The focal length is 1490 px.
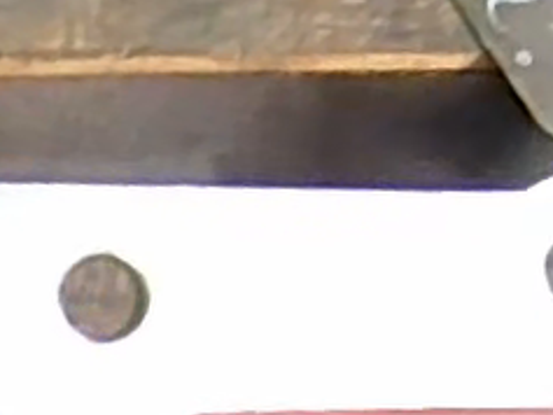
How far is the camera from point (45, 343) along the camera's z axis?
192 mm

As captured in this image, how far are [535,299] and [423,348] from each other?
17mm

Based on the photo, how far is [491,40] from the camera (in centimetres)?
52.0

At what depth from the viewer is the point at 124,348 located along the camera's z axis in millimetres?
193

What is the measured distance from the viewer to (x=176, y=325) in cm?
19.5

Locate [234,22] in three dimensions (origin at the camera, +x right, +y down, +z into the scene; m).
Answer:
(-0.015, -0.066, 0.531)

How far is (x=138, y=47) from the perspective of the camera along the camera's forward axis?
0.53 metres

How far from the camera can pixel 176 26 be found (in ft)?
1.74

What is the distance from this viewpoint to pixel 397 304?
20.0cm

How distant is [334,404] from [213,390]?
0.62 inches

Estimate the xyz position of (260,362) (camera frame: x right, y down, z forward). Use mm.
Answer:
(-2, 20, 196)

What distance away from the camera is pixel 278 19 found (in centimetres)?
53.2

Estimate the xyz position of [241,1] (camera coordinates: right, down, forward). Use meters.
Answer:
(-0.013, -0.074, 0.536)

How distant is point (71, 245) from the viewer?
193mm
